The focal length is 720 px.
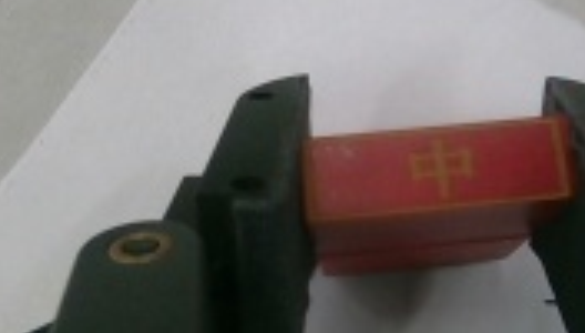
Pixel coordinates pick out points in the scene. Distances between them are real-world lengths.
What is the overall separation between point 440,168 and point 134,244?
0.040 meters

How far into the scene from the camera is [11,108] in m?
0.139

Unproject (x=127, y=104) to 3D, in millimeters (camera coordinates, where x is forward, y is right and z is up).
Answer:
(137, -29, 11)

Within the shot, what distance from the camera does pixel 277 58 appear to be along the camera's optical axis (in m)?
0.138

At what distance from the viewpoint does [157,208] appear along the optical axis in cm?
13.1

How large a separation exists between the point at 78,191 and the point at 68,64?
2.4 centimetres

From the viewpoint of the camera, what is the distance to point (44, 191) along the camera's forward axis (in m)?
0.133

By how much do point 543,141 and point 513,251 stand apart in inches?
1.21

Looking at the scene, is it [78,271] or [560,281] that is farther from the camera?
[560,281]

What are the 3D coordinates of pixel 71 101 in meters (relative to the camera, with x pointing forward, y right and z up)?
(0.137, -0.040, 0.012)

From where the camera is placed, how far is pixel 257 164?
88 millimetres

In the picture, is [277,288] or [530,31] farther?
[530,31]

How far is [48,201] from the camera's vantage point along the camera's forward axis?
13.3 centimetres

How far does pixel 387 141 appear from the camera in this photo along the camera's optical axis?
96mm

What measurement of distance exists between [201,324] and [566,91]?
65mm

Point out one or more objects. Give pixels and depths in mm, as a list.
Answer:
- red block [437, 164]: 95 mm

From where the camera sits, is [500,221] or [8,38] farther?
[8,38]

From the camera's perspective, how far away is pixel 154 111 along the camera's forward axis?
13.6 cm
